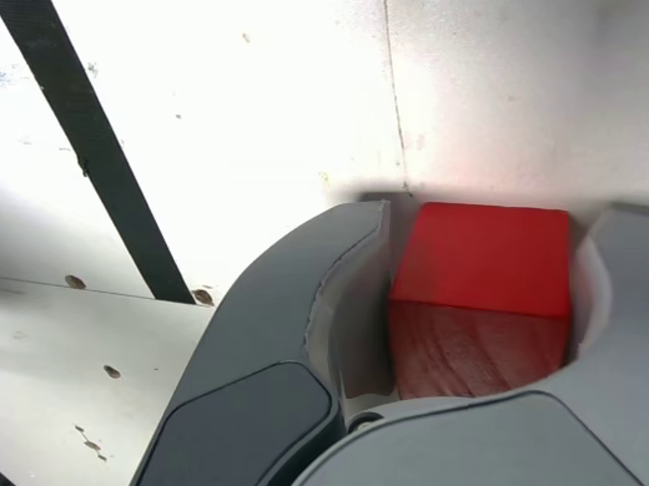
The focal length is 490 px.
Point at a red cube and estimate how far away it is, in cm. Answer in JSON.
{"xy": [478, 300], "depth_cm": 10.7}
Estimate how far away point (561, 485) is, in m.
0.052
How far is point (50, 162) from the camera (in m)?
0.167
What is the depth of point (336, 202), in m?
0.146
